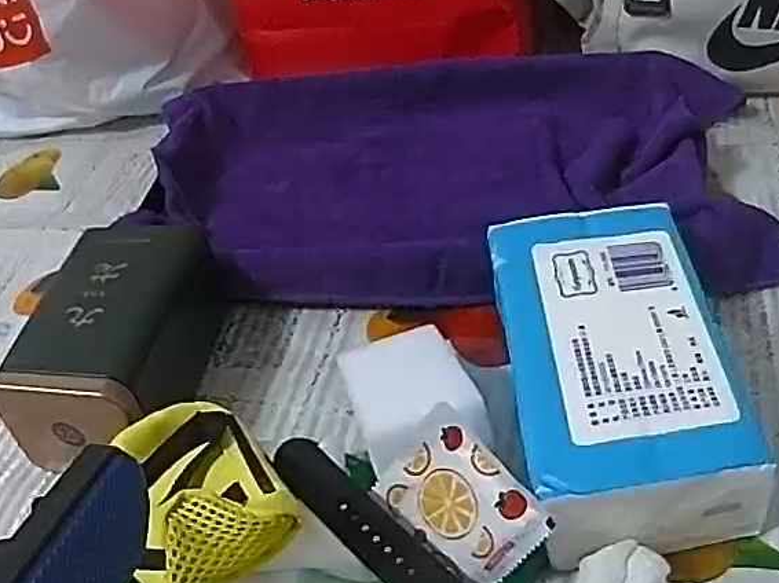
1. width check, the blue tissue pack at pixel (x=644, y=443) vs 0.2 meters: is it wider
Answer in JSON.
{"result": false}
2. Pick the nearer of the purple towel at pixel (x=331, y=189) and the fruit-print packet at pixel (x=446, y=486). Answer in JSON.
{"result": "fruit-print packet"}
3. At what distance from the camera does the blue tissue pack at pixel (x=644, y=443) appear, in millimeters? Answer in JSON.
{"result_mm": 295}
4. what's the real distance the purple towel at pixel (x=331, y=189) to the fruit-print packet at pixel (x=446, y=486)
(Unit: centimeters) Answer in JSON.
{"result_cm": 27.9}
